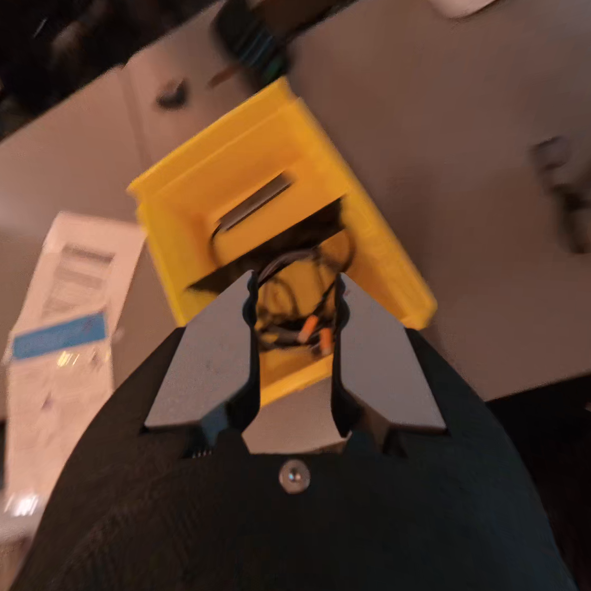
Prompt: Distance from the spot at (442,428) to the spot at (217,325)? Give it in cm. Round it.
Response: ~7 centimeters

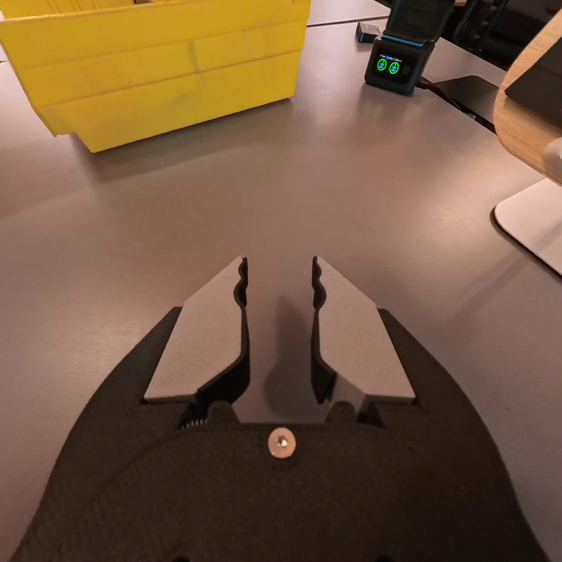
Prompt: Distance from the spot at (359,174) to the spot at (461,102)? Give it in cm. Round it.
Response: ~25 centimeters

